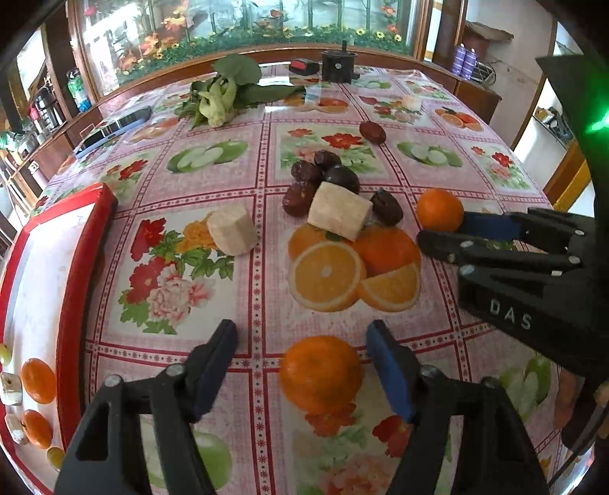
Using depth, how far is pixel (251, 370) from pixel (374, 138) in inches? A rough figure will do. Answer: 9 inches or so.
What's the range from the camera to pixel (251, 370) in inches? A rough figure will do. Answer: The depth is 4 inches.
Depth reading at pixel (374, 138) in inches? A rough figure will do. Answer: Roughly 8 inches.
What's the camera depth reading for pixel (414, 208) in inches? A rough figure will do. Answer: Approximately 7 inches.
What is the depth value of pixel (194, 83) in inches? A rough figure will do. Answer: The depth is 9 inches.
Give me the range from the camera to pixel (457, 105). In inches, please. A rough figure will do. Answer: About 11 inches.
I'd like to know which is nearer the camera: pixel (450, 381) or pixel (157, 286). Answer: Pixel (450, 381).
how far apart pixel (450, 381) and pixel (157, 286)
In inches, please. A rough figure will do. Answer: Approximately 7 inches.
